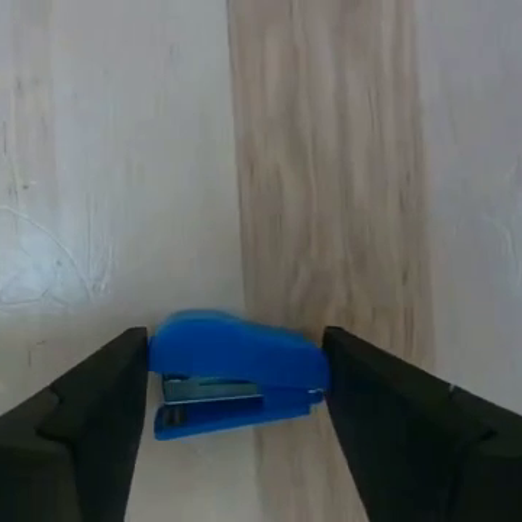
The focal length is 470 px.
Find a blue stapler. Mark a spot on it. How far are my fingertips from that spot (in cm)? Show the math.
Where the fingertips would meet: pixel (239, 347), depth ≈ 11.0 cm
Blue stapler: pixel (242, 370), depth ≈ 9.9 cm
Forward = object depth − fingertip depth = 9.9 − 11.0 = -1.1 cm
Right of the fingertips ≈ 0.0 cm
Down from the fingertips ≈ 0.3 cm
Straight-line distance = √(forward² + right² + down²) = √((-1.1)² + 0.0² + 0.3²) = 1.1 cm
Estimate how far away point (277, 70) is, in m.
0.114
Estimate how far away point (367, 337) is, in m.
0.115
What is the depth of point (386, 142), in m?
0.115
